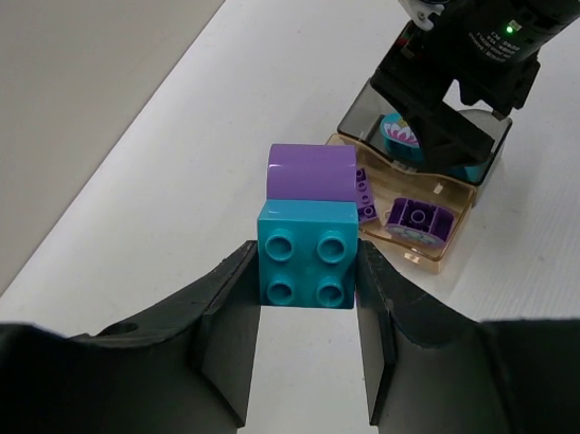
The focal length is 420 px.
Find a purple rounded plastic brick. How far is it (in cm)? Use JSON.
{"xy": [304, 172], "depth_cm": 14.8}
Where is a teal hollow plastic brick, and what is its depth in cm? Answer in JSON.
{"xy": [306, 237], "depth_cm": 12.8}
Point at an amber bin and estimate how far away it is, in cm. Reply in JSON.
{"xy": [391, 182], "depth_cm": 46.2}
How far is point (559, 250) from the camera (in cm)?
39.7
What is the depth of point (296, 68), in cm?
58.4
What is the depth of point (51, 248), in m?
0.566
